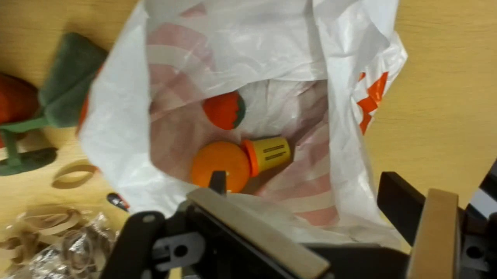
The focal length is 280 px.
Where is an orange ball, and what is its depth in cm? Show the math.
Position in the image: (221, 156)
Edge pixels: (193, 160), (249, 170)
Apparent size = √((249 − 193)² + (170 − 160)²) = 57 px
Actual size ≈ 7.5 cm
Depth = focal length × actual size / apparent size = 280 × 7.5 / 57 = 36.8 cm
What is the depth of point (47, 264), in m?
0.380
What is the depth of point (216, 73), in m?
0.313
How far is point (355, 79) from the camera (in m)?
0.275
